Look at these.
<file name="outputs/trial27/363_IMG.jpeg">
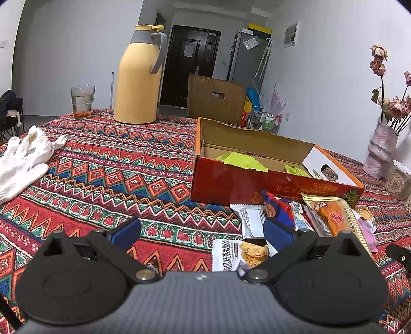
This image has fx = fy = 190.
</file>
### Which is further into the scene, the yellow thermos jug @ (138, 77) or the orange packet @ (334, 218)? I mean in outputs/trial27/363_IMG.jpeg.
yellow thermos jug

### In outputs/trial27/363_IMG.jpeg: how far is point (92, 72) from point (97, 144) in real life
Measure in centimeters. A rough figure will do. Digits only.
272

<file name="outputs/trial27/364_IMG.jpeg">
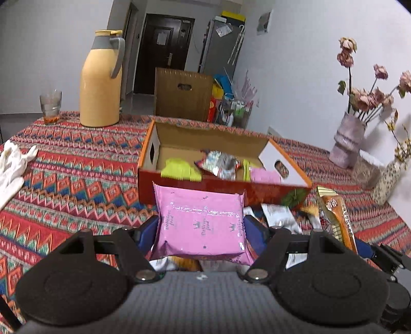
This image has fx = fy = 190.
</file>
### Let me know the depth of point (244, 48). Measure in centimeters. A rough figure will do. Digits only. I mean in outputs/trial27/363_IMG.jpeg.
253

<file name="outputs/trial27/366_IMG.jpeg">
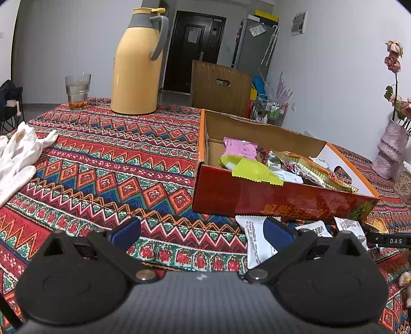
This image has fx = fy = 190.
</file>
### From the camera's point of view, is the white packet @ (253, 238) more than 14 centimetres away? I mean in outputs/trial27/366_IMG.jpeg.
Yes.

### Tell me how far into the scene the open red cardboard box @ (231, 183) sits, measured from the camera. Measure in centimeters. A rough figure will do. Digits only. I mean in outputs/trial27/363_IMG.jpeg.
25

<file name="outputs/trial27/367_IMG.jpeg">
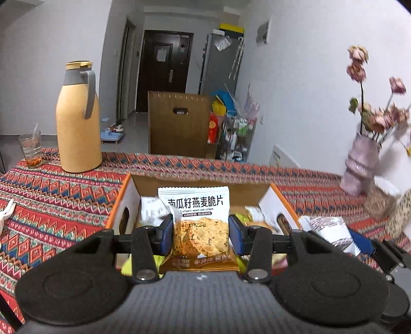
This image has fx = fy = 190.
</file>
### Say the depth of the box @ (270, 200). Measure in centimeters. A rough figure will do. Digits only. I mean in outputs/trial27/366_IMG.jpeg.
22

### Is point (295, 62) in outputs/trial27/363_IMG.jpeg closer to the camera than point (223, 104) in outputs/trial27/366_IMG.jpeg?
No.

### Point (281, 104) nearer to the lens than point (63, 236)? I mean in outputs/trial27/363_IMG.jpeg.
No.

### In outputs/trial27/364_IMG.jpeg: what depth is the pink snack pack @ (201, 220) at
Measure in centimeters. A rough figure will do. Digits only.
14

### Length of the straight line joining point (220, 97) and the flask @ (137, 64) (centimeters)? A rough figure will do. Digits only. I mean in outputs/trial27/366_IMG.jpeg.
76

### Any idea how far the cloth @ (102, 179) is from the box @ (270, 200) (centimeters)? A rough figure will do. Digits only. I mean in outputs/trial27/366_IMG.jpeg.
23

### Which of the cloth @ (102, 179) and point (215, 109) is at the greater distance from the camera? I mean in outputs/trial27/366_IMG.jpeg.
point (215, 109)

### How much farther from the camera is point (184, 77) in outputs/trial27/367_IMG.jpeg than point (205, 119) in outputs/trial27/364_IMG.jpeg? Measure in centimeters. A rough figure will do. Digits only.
300

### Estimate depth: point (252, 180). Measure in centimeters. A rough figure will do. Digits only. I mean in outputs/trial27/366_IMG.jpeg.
20

